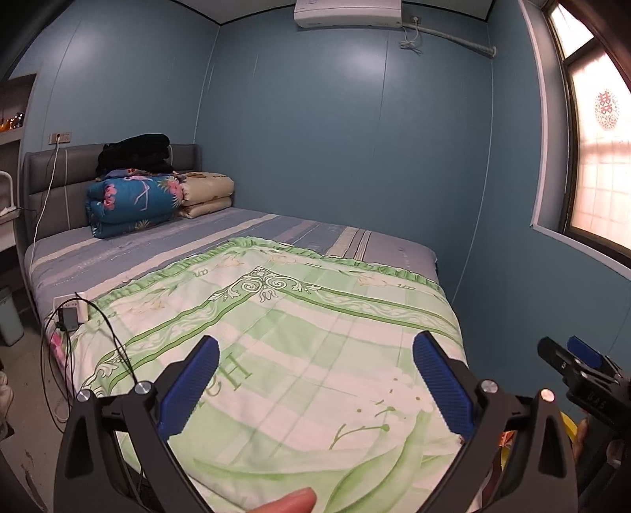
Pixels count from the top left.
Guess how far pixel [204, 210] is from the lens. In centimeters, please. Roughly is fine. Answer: Estimated at 172cm.
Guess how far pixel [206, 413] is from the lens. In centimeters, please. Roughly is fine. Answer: Estimated at 30cm.
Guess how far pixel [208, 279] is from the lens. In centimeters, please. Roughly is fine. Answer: Estimated at 73cm.
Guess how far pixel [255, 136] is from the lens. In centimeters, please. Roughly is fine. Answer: Estimated at 187cm.
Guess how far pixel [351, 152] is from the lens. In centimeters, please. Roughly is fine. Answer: Estimated at 167cm.
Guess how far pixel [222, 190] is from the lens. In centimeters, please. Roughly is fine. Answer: Estimated at 188cm.
